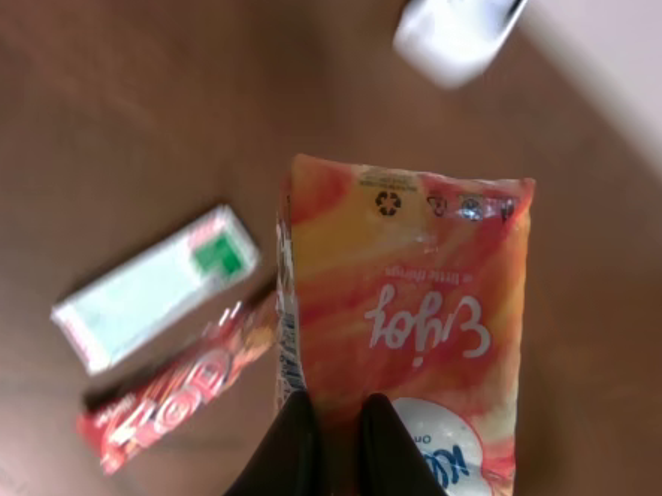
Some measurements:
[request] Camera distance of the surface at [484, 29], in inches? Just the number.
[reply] 17.1
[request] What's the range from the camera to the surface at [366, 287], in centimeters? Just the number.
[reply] 9.5
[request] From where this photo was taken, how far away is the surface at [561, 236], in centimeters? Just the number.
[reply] 60.1
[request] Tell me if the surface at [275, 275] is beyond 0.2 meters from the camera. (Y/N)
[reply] Y.
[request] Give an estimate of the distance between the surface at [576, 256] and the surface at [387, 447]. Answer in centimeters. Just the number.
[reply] 62.8
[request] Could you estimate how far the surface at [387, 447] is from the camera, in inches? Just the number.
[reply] 2.7
